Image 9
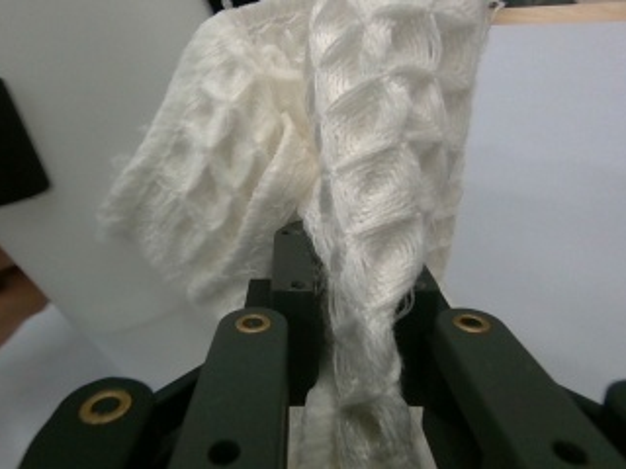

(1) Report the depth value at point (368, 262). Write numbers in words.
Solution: three inches
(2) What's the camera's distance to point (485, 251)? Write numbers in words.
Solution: eight inches
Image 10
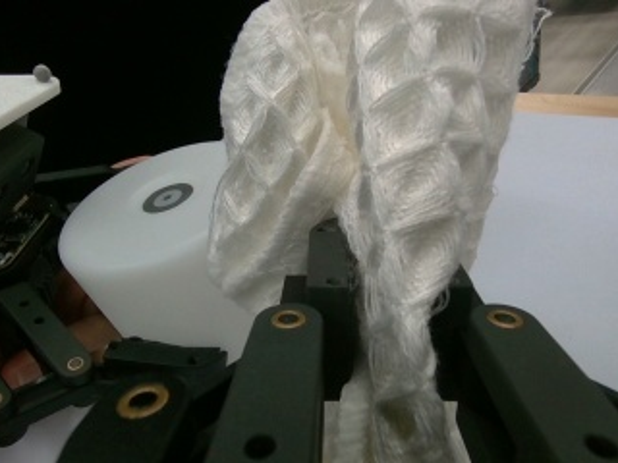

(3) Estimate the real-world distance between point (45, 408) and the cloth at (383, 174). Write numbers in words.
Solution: six inches
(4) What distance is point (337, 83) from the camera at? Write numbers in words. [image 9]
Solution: three inches
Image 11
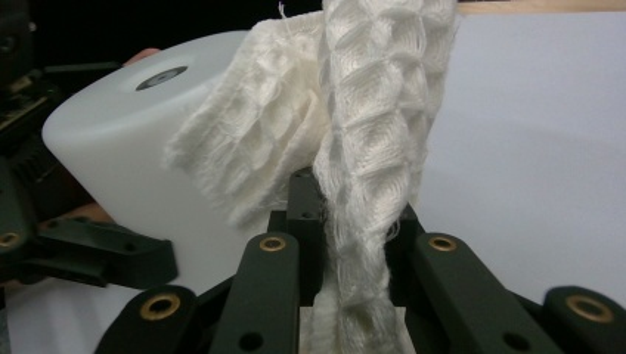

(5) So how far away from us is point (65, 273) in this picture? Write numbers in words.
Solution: four inches
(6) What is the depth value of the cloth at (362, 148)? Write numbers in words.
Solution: three inches
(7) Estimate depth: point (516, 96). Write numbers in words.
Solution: nine inches
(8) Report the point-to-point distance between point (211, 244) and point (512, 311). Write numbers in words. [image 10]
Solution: three inches
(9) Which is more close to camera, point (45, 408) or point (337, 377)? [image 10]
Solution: point (337, 377)
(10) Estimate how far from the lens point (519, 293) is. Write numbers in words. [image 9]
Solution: seven inches
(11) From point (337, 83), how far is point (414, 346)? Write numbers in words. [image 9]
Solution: two inches
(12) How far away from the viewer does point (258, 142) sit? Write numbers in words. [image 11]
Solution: four inches
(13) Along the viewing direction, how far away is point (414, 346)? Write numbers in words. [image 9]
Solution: three inches
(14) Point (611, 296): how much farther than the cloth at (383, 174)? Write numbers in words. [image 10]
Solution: five inches
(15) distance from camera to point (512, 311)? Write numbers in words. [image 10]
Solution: three inches
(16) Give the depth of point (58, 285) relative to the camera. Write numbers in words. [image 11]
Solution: nine inches
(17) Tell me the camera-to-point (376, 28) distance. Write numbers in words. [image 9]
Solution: three inches
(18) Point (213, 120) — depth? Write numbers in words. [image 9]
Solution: four inches
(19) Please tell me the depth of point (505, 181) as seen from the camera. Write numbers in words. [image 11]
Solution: seven inches
